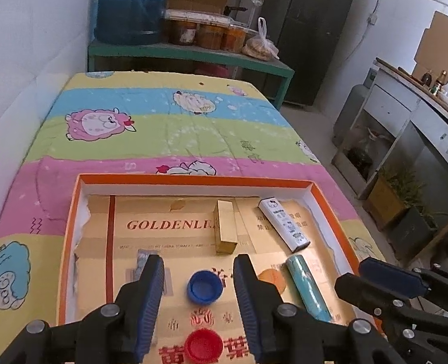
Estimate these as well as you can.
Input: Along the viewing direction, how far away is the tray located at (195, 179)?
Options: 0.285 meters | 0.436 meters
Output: 0.285 meters
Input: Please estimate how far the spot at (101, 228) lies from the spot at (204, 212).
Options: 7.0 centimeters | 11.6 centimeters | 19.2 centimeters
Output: 11.6 centimeters
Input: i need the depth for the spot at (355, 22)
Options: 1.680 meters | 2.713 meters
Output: 1.680 meters
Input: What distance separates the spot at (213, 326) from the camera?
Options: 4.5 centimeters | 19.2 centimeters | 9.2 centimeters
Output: 19.2 centimeters
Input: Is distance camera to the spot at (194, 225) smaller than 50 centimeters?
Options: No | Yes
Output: Yes
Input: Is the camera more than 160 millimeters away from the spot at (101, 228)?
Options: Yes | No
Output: Yes
